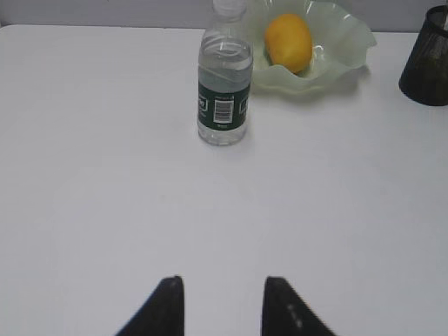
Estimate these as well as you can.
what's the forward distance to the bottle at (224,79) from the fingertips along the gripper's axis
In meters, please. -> Still 0.356 meters.
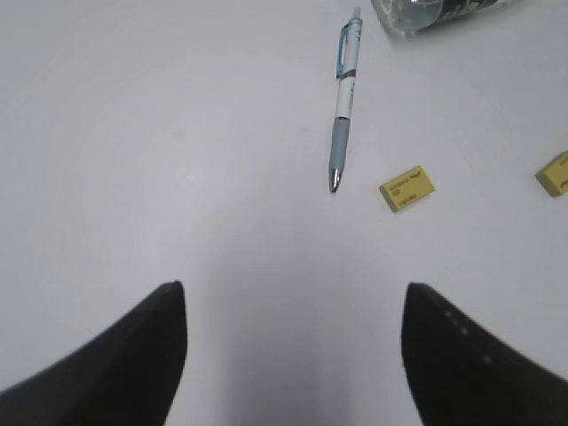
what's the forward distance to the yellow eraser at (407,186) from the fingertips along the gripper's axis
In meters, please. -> Still 0.185 meters.
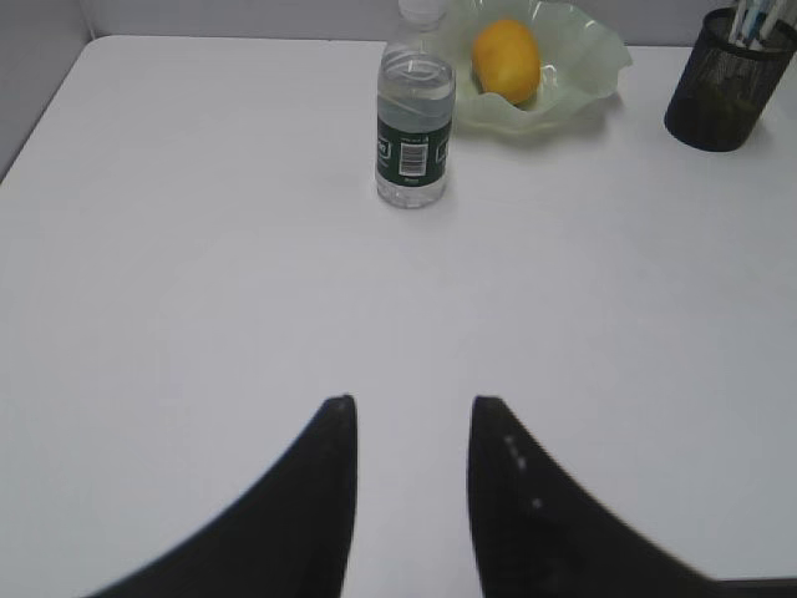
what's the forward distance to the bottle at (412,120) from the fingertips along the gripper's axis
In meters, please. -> Still 0.357 meters.
